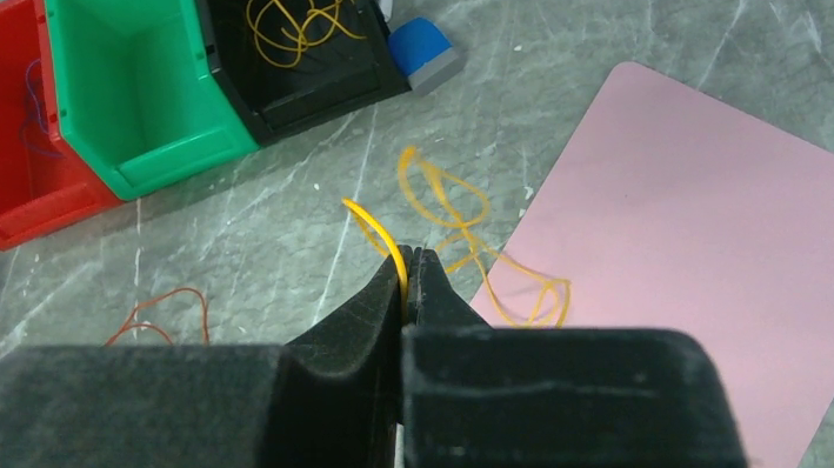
Operator: Should a claim that the blue eraser takes up more space than the green bin located at 149,125 be corrected?
Robot: Yes
Operator: To find the green bin located at 149,125 in a copy of this photo rotated 180 degrees, should you look on the left or right?
Robot: Right
